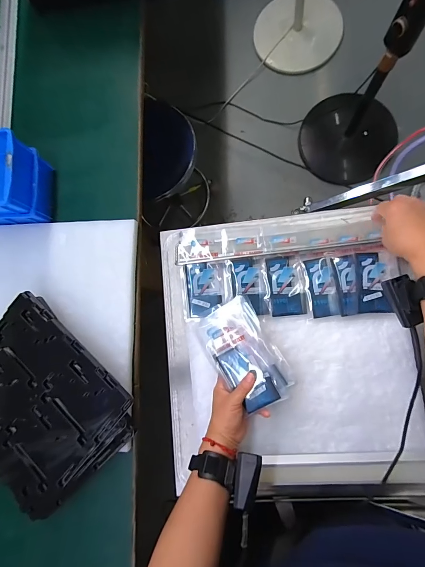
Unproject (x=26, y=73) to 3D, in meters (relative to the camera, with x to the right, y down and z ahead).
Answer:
(-0.398, -0.449, 0.644)

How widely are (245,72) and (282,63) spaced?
164mm

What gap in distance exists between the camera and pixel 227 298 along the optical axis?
1.810ft

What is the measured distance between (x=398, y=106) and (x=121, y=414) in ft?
5.14

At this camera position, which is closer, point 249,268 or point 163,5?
point 249,268

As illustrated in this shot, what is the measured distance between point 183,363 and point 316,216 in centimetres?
37.8

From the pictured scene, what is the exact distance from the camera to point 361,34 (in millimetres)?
1488

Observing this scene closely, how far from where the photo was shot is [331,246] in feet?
1.72

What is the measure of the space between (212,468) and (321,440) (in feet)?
0.66

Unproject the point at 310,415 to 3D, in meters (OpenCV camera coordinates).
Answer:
(0.170, 0.228, 0.520)

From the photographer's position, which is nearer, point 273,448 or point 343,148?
point 273,448

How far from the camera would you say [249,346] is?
0.50 meters

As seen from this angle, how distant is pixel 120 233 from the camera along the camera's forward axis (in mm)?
563

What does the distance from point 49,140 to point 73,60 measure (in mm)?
169

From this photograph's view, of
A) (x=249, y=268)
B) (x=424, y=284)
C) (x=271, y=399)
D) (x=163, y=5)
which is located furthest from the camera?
(x=163, y=5)

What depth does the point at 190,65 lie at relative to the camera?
1.33 metres

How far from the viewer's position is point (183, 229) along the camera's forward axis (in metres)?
0.59

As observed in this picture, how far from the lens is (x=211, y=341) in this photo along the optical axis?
0.50 meters

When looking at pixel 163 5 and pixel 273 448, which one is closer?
pixel 273 448

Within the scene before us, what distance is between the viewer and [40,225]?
58.9 cm

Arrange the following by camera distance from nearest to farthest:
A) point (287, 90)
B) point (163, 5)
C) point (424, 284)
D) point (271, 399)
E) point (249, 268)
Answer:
point (424, 284) → point (271, 399) → point (249, 268) → point (163, 5) → point (287, 90)

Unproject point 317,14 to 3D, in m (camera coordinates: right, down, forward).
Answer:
(0.429, -1.101, 1.235)

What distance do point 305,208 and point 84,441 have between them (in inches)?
22.60
